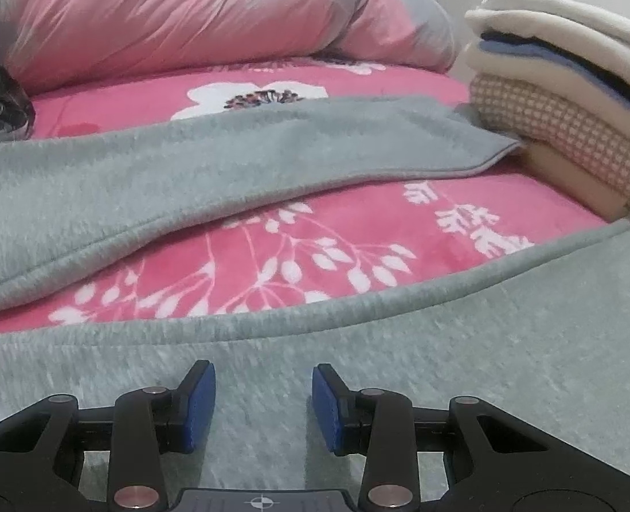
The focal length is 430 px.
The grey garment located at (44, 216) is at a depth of 0.219 meters.
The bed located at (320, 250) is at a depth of 0.263 meters.
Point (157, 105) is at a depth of 0.461 meters.
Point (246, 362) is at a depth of 0.168 meters.
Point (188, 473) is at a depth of 0.127 meters.
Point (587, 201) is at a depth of 0.450 meters.
